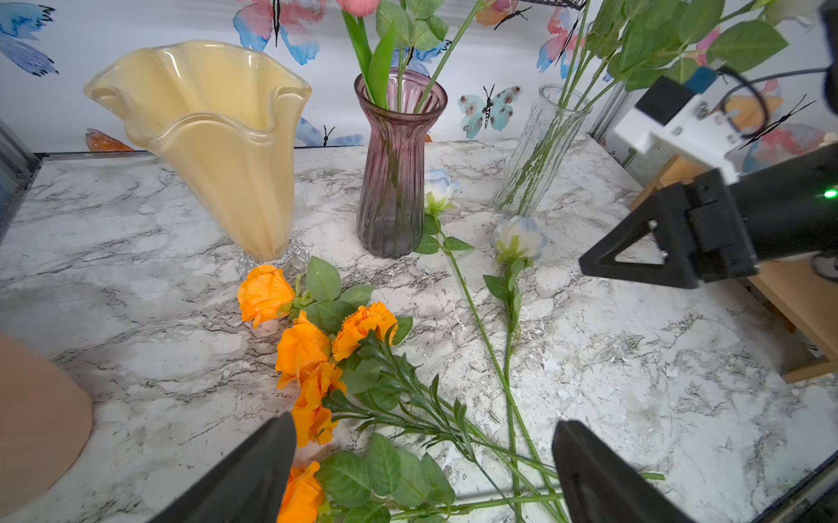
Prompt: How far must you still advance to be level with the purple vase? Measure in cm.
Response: The purple vase: 29.7cm.

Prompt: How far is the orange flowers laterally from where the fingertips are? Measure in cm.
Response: Estimate: 12.6cm left.

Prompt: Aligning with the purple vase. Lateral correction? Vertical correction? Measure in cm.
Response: Needs 3.4cm left and 2.3cm up to point at the purple vase.

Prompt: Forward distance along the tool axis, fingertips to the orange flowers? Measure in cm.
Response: About 17.3cm, forward only.

